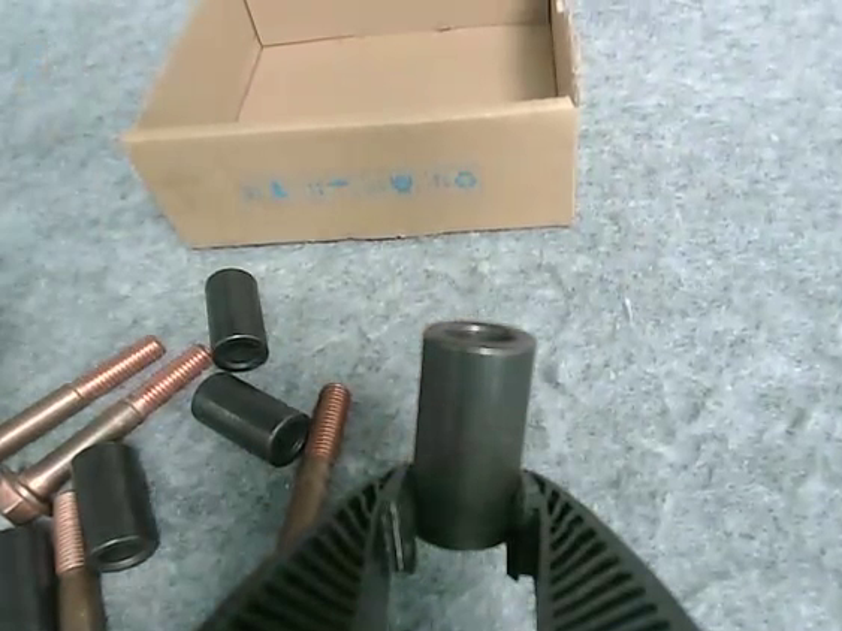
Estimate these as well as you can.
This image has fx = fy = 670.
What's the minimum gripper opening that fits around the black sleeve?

1.8 cm

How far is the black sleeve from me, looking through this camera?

10.6 cm

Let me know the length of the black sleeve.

3.8 cm

